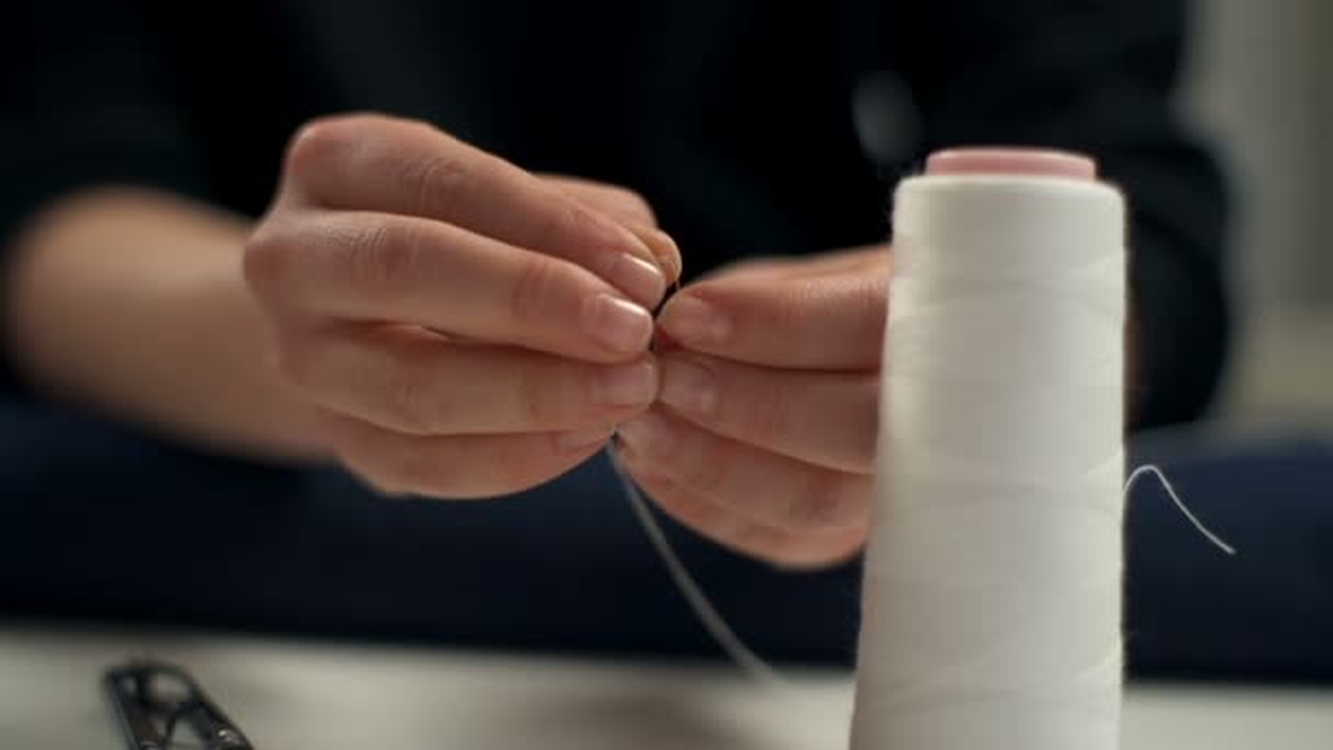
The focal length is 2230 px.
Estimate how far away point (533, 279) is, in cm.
40.6
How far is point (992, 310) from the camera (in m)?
0.41
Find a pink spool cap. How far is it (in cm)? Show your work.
Pixel: (1011, 163)
Edge pixels: (926, 161), (1095, 165)
Span in the image = sqrt((1095 - 926)^2 + (165 - 161)^2) = 169 px
Real span ≈ 3.1 cm
Distance from the camera = focal length * real span / span in the image = 2230 * 3.1 / 169 = 40.9 cm
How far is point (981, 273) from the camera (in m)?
0.41
